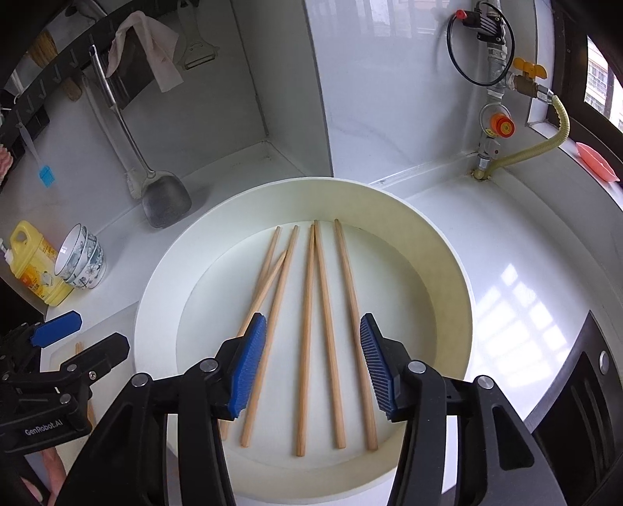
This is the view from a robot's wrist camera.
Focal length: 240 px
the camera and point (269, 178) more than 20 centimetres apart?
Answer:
Yes
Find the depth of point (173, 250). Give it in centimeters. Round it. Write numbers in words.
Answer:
Twenty-two centimetres
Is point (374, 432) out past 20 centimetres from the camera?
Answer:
No
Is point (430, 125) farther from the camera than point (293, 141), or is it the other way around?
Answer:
Point (293, 141)
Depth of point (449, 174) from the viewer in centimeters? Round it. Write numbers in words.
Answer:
Thirty-three centimetres
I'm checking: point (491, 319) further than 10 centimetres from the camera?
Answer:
Yes
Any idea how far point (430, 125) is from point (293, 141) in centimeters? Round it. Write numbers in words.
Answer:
Twenty centimetres
